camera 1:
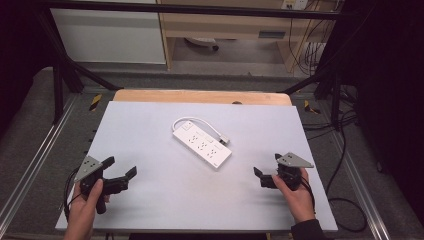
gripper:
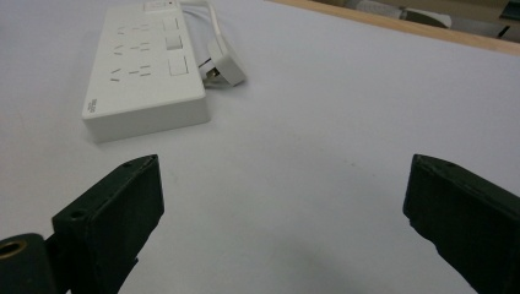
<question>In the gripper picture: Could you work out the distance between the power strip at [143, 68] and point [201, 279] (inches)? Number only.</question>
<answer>6.8</answer>
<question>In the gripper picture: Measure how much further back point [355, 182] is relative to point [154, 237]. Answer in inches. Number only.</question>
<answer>1.0</answer>
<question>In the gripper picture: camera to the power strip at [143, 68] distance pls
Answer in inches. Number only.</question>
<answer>8.6</answer>
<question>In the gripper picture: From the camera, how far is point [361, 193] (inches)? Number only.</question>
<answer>6.5</answer>
